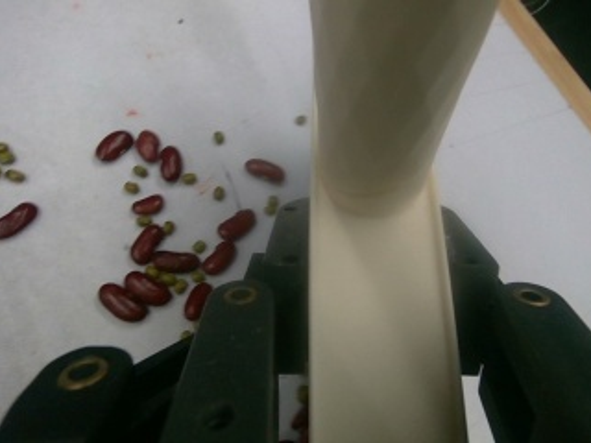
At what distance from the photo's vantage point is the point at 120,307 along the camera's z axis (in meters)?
0.136

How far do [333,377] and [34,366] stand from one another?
0.102m

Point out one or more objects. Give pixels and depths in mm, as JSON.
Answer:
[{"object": "cream handle", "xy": [383, 277], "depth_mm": 78}]

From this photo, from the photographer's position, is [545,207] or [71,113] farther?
[545,207]

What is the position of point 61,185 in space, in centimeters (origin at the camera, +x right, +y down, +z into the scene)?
(-8.3, -1.3, 15.1)

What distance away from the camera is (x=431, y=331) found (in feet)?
0.234

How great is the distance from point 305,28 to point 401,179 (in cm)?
18.6

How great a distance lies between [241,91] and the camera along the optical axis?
197mm

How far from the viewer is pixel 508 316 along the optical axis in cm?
6.3

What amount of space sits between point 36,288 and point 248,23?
0.165 metres

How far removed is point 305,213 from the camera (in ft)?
0.328

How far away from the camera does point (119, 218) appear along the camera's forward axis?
5.97 inches

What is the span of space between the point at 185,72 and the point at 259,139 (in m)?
0.046

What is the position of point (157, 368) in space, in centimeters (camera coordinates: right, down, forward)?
(-2.3, 2.4, 6.8)

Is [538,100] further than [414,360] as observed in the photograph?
Yes

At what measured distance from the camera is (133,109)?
0.569 feet

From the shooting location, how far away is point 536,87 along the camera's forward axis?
0.295 meters

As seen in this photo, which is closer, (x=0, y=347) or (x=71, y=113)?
(x=0, y=347)
